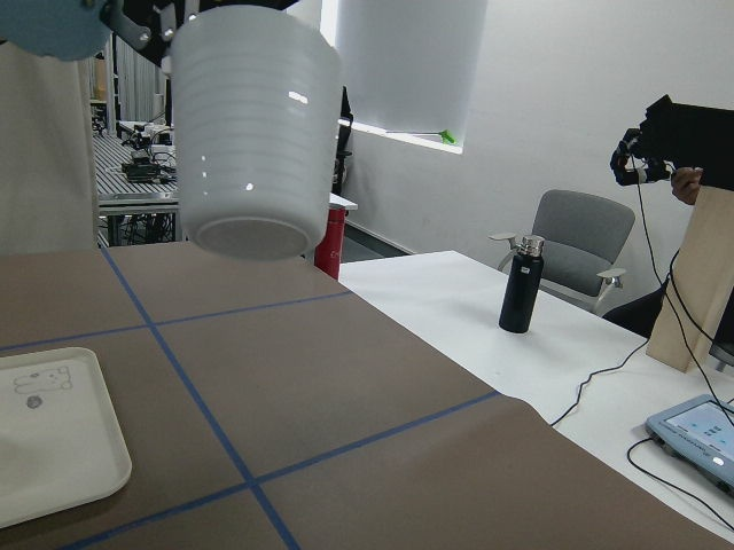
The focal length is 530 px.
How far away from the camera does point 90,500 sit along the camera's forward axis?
517 millimetres

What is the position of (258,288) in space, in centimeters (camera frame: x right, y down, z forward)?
(-22.0, 3.0, 106.3)

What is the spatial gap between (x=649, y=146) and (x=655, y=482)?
2.442 feet

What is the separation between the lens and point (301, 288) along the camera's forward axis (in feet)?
3.569

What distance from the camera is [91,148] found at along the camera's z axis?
1.618 meters

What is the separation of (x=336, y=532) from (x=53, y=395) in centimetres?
40.6

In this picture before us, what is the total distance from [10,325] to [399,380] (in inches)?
23.78

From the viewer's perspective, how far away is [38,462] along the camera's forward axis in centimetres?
55.9

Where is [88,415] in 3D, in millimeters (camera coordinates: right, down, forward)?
(-338, 172, 640)

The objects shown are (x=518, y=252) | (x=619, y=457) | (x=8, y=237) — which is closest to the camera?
(x=619, y=457)

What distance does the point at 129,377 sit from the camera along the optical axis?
28.60 inches

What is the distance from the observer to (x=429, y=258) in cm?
170.6

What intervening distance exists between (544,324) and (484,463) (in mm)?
741

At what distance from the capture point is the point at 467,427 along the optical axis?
70.8 centimetres

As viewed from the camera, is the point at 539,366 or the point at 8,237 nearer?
the point at 539,366

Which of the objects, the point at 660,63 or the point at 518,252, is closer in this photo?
the point at 518,252

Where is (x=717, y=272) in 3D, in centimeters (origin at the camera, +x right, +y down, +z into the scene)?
(72.6, -0.2, 110.0)

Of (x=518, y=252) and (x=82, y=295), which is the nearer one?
(x=82, y=295)

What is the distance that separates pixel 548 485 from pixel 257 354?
1.480 feet

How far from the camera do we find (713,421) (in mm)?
939

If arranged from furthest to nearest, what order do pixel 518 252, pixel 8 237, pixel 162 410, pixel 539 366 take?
pixel 8 237, pixel 518 252, pixel 539 366, pixel 162 410

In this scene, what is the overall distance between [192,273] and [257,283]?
14.0 centimetres

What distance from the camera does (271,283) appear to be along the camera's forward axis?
109.6 centimetres
